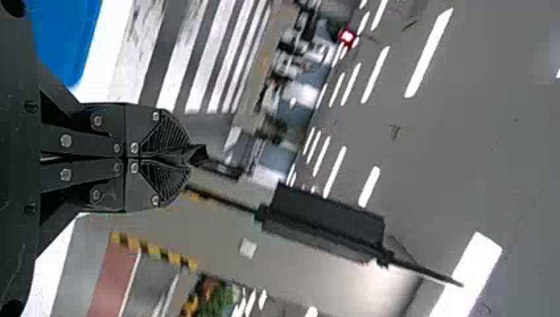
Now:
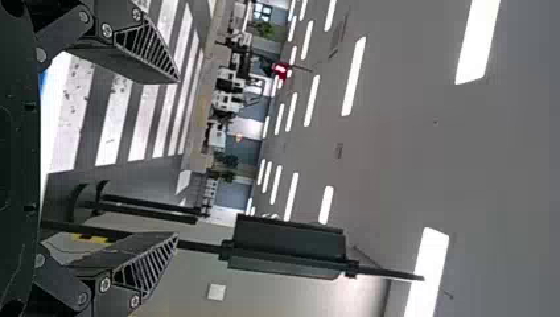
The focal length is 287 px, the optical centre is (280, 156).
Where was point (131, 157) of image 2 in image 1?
[188, 105]
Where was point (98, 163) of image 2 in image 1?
[159, 105]
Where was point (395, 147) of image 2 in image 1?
[460, 140]
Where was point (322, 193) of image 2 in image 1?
[368, 174]
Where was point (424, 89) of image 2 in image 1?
[513, 79]
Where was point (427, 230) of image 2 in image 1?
[477, 236]
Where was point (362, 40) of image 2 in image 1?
[448, 12]
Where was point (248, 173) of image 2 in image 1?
[296, 139]
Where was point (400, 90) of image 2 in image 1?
[482, 77]
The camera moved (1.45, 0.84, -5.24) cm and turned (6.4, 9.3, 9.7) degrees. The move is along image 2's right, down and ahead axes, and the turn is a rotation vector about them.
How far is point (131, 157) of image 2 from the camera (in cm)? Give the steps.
Match in image 1: (188, 105)
Lens distortion: small
With the camera's turn undone = (188, 105) rotated by (-6.4, -9.3, -9.7) degrees = (130, 156)
Parallax in x = 130 - 131 = -1 px, too small to triangulate
Depth by eye: about 298.8 cm
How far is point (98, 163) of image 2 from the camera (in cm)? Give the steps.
Match in image 1: (159, 105)
Lens distortion: small
With the camera's turn undone = (159, 105) rotated by (-6.4, -9.3, -9.7) degrees = (96, 161)
Parallax in x = 96 - 98 = -2 px, too small to triangulate
Depth by eye: about 226.1 cm
